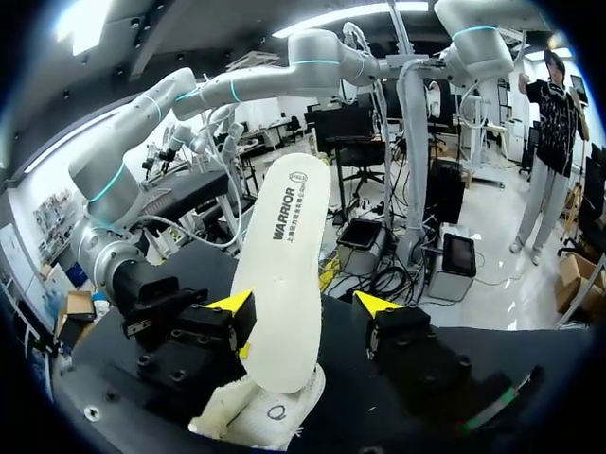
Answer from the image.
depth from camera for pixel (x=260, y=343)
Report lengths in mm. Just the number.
150

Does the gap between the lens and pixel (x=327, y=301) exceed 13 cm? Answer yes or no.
Yes

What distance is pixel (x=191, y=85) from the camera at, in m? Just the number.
0.387

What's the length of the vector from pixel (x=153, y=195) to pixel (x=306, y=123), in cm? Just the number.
582.1

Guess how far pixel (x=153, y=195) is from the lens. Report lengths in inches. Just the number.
39.2

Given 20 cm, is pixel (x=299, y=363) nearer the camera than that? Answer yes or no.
Yes

